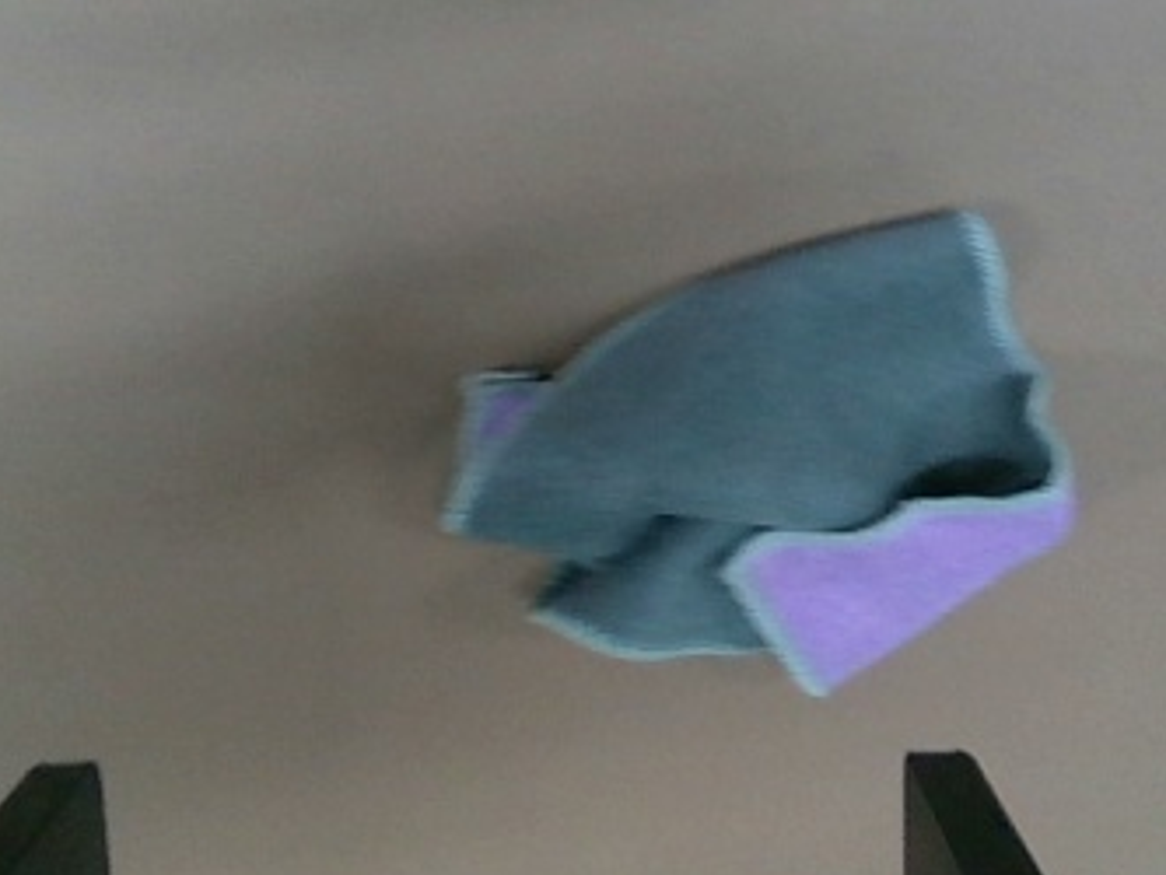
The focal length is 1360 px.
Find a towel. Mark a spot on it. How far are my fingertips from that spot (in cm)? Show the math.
Where the fingertips would meet: at (511, 775), depth ≈ 16.4 cm
Towel: at (807, 453), depth ≈ 39.3 cm
Ahead = object depth - fingertip depth = 39.3 - 16.4 = 22.9 cm
Right of the fingertips ≈ 7.1 cm
Down from the fingertips ≈ -1.0 cm
Distance = √(ahead² + right² + down²) = √(22.9² + 7.1² + (-1.0)²) = 24.0 cm
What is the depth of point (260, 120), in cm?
38.4
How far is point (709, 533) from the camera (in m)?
0.40
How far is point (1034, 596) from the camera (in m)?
0.43
